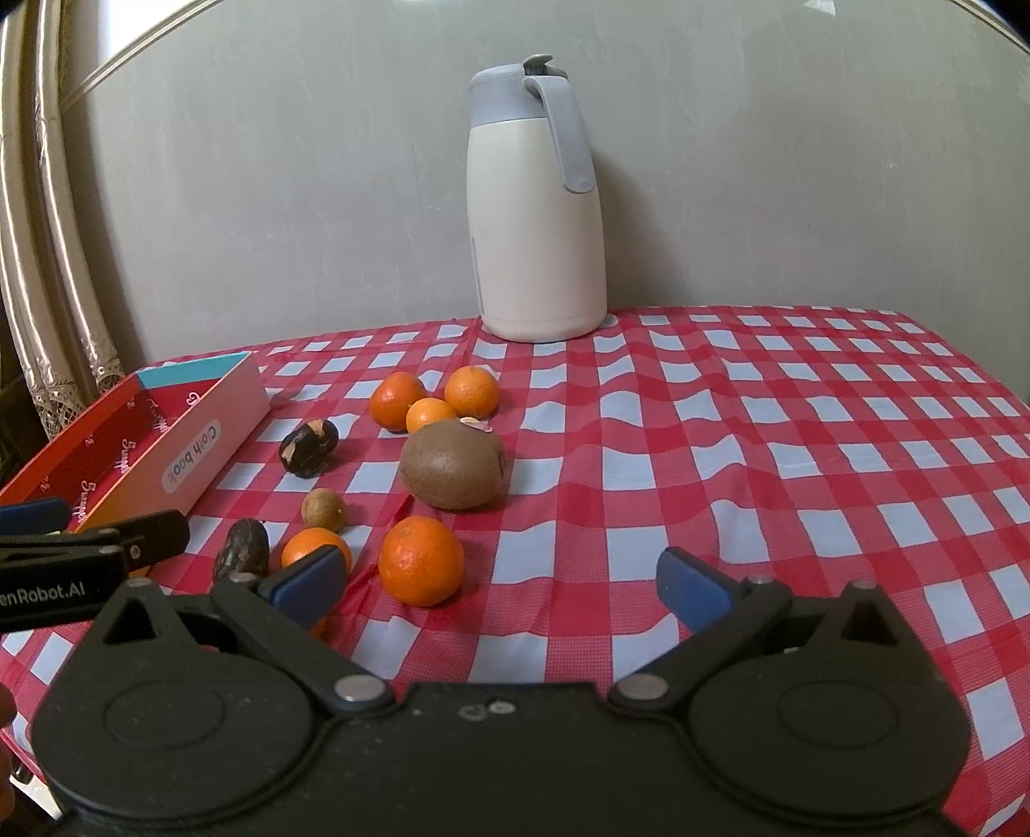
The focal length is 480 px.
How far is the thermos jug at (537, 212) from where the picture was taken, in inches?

I'd estimate 15.0 inches.

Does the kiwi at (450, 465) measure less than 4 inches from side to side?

yes

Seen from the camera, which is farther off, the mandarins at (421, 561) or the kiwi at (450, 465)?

The more distant is the kiwi.

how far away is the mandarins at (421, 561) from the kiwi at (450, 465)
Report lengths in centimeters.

They're about 6.3 centimeters apart.

